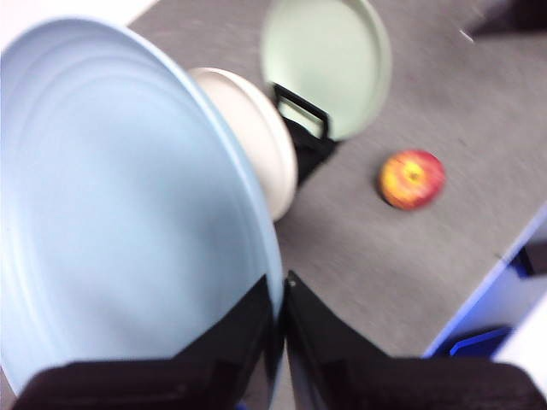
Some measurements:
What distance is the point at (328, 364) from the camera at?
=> 7.0 cm
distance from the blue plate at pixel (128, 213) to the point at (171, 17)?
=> 75.8 cm
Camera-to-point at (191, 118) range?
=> 14.6 cm
